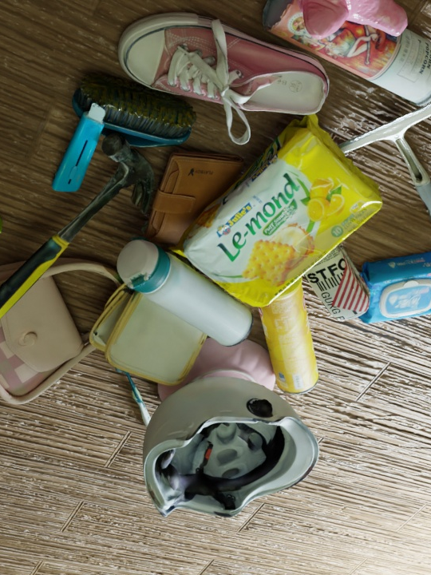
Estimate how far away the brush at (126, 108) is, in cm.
85.2
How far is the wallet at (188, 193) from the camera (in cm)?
93.3
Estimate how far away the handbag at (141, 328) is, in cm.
102.8
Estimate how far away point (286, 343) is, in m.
1.05
